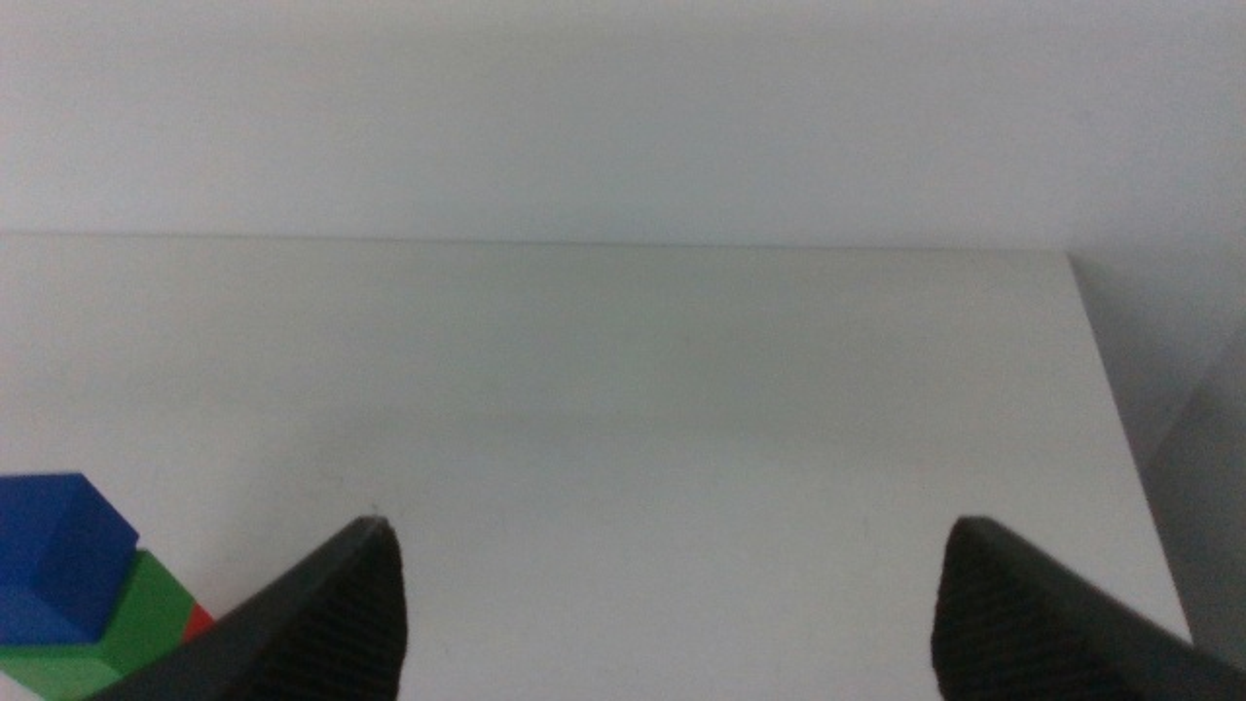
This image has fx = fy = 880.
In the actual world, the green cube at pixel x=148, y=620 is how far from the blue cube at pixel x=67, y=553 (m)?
About 0.053m.
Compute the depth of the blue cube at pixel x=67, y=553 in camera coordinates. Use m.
About 0.339m.
